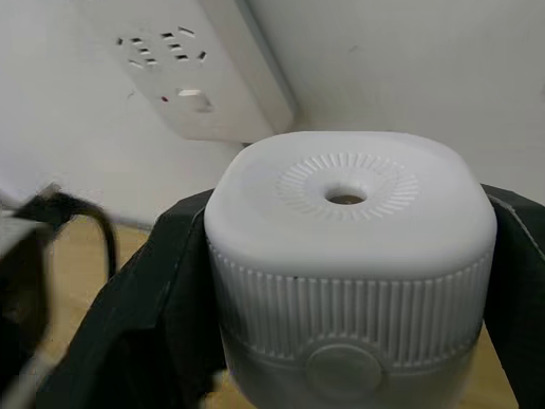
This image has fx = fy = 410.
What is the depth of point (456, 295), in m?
0.07
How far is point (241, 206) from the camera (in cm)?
7.6
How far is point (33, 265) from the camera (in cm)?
9.9
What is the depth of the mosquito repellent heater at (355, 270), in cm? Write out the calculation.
True span: about 4.8 cm
Edge pixels: (213, 270), (489, 270)
Span in pixels = 489 - 213 = 276 px
Depth = focal length * true span / span in pixels = 410 * 4.8 / 276 = 7.1 cm
